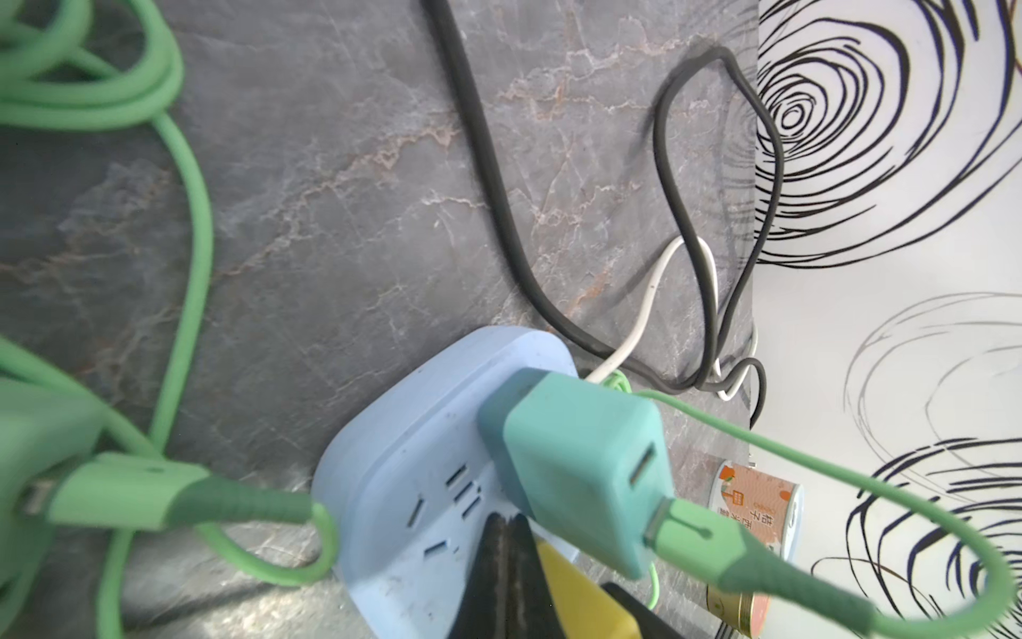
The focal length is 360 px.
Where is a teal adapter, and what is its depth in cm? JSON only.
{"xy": [573, 437], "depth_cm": 8.4}
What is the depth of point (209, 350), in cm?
8.8
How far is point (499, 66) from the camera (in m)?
0.139
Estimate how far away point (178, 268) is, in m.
0.083
